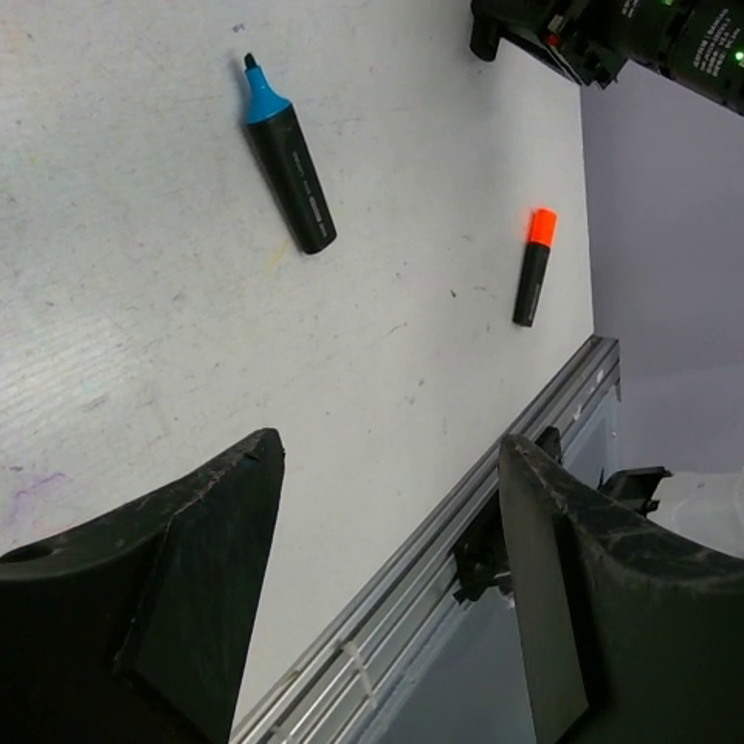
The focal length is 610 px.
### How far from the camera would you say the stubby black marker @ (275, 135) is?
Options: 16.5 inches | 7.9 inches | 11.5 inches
11.5 inches

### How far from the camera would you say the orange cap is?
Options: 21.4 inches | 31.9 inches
21.4 inches

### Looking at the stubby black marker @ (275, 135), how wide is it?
1.0 inches

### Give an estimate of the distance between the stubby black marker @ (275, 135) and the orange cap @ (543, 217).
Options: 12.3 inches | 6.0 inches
12.3 inches

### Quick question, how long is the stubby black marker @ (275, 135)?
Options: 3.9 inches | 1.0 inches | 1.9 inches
3.9 inches

